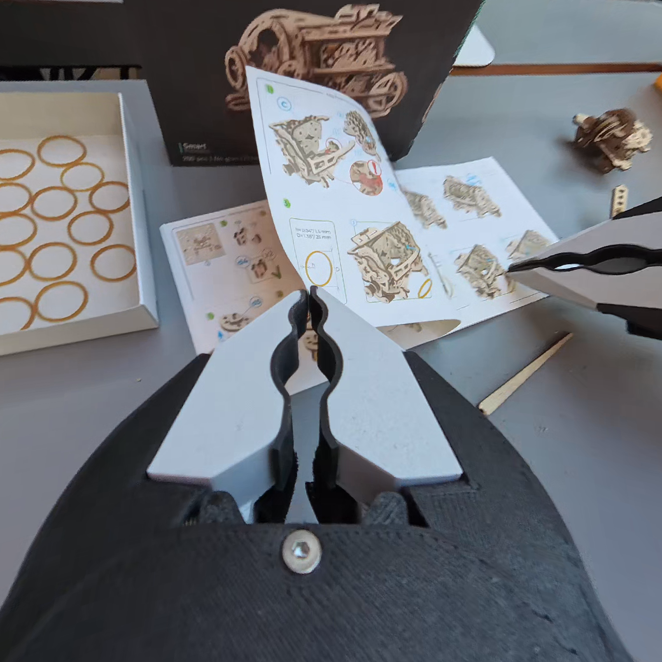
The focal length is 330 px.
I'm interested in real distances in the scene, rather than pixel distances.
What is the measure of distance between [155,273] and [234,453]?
18.1 centimetres

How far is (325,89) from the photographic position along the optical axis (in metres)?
0.19

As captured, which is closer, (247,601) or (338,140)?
(247,601)

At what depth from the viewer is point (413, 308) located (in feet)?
0.59

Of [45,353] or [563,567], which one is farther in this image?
[45,353]

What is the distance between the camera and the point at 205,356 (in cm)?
9.3

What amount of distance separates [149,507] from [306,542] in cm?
2.9

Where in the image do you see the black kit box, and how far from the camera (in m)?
(301, 32), 0.178 m

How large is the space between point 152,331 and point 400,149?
0.24 metres

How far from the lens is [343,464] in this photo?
0.234 feet

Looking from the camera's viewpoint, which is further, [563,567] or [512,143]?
[512,143]

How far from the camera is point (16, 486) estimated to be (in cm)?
15.5

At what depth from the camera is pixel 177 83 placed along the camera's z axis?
0.19 metres

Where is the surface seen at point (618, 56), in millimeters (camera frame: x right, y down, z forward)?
(379, -366, 452)

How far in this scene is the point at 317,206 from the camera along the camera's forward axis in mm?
168

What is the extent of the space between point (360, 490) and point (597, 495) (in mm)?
223

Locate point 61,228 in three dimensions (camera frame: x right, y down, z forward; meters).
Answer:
(-0.178, -0.068, 0.205)

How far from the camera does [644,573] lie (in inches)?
8.08

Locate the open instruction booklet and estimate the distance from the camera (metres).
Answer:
[349, 199], 0.179 metres
